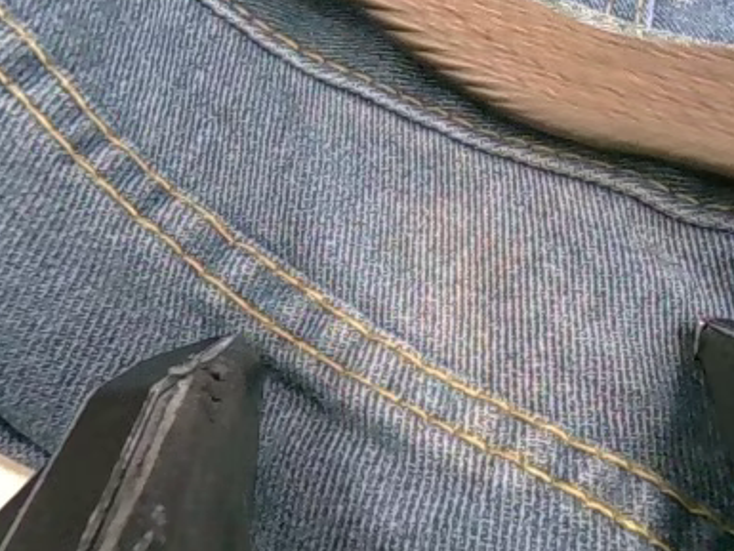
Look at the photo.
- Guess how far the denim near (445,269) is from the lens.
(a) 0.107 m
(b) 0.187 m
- (a)
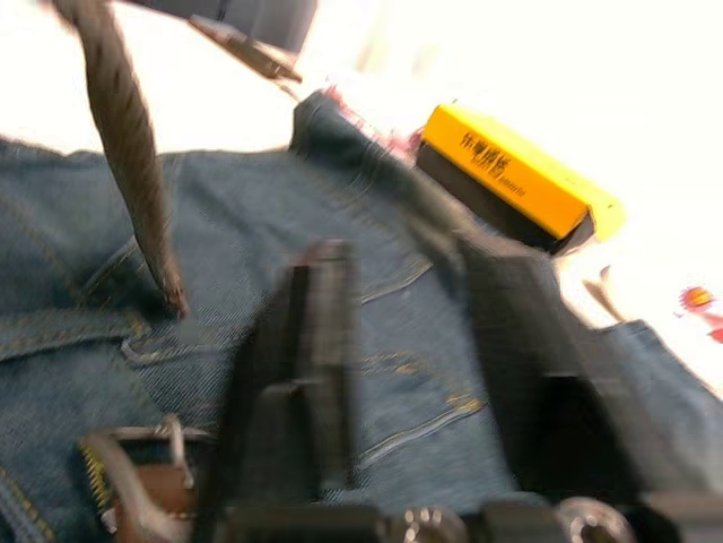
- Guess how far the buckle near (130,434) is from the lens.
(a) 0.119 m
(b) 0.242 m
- (a)
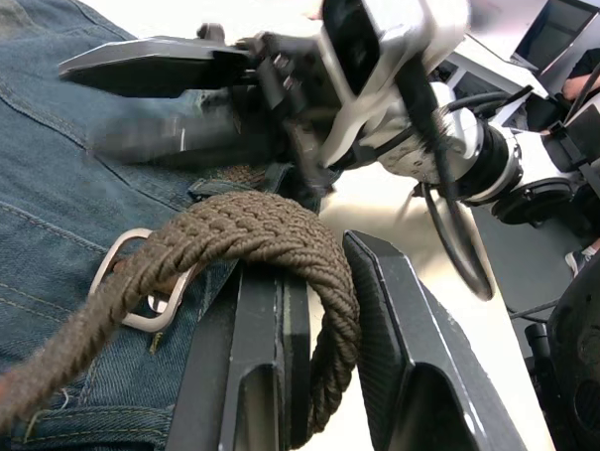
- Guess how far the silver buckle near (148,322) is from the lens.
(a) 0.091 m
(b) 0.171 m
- (b)
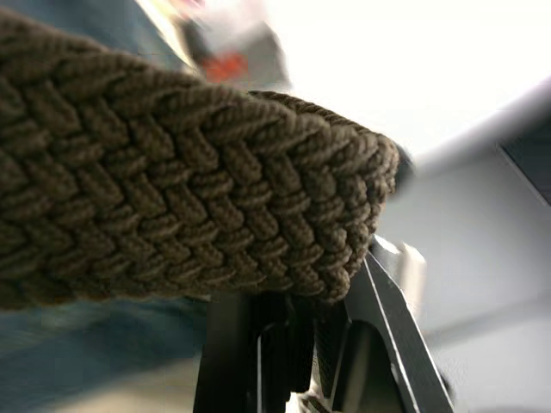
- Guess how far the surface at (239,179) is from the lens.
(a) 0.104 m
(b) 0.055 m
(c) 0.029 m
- (b)
